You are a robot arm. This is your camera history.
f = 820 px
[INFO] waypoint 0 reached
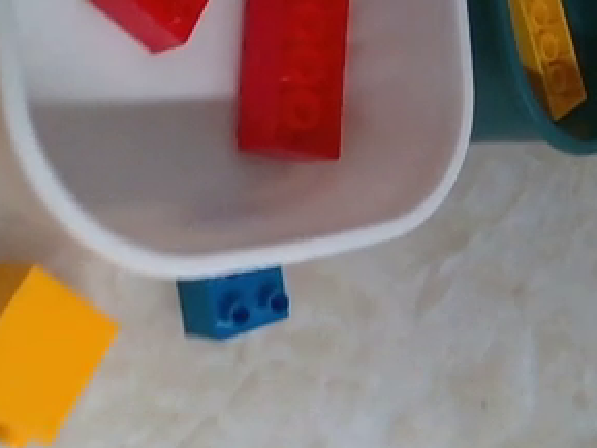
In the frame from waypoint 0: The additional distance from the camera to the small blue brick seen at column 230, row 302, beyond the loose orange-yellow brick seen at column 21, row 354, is 5.5 cm.
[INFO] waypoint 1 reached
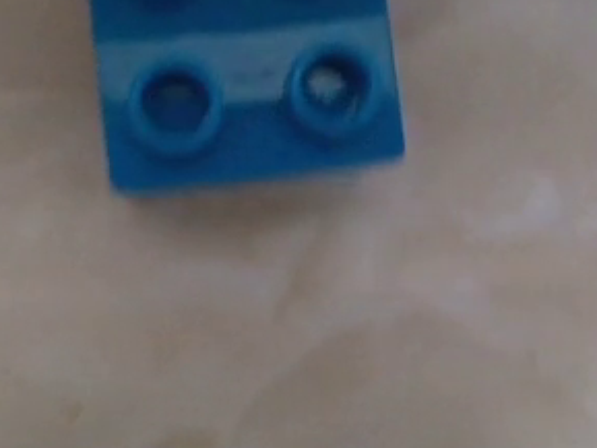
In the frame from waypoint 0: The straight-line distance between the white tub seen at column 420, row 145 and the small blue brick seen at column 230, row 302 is 8.3 cm.
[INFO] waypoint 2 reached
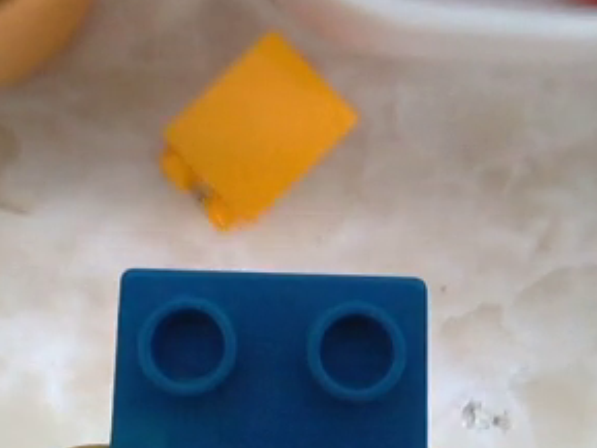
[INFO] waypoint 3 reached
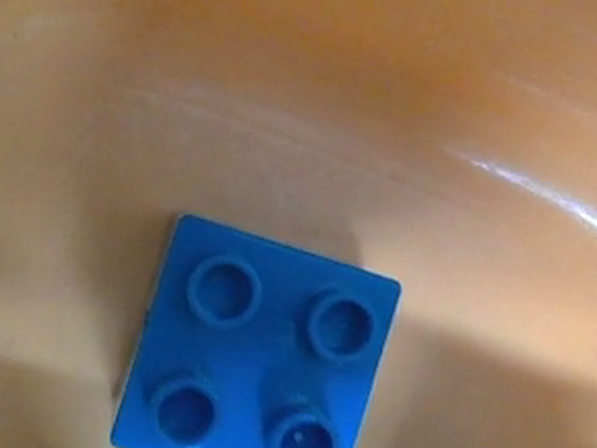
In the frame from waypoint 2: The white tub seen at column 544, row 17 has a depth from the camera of 17.2 cm.
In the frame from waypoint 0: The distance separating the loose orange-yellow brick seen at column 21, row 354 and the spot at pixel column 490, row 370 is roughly 24.3 cm.
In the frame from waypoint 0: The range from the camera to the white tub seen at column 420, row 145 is 27.7 cm.
